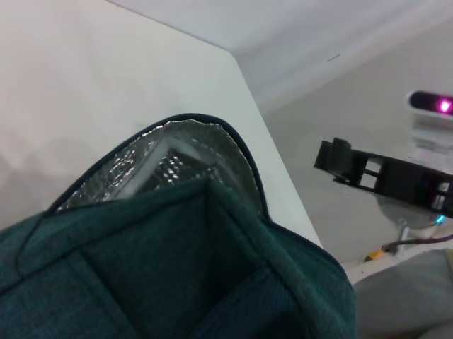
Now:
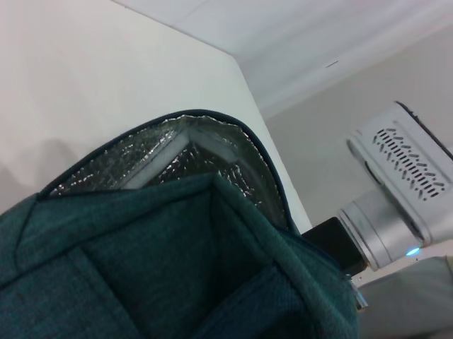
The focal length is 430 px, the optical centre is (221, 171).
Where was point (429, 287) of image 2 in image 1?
[427, 281]
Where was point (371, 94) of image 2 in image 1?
[370, 88]
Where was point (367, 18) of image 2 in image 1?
[365, 12]
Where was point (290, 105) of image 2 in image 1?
[289, 99]
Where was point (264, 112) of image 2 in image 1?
[263, 107]
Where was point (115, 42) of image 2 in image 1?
[110, 43]
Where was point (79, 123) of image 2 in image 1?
[74, 126]
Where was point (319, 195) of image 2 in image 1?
[319, 189]
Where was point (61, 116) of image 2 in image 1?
[56, 120]
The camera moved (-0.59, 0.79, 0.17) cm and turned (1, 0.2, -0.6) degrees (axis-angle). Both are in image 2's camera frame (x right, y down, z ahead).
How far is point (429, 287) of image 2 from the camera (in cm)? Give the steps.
Same point in image 1: (427, 281)
Lens distortion: small
Corrected for the turn = (427, 281) rotated by (-1, -0.2, 0.6) degrees = (425, 291)
Disparity in x = 425 - 429 = -4 px, too small to triangulate
Depth by eye ~ 85.3 cm
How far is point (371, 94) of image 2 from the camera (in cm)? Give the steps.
Same point in image 1: (370, 88)
Lens distortion: small
Corrected for the turn = (370, 88) rotated by (-1, -0.2, 0.6) degrees = (369, 97)
Disparity in y = 97 - 94 = 3 px, too small to triangulate
Depth by eye ~ 153.1 cm
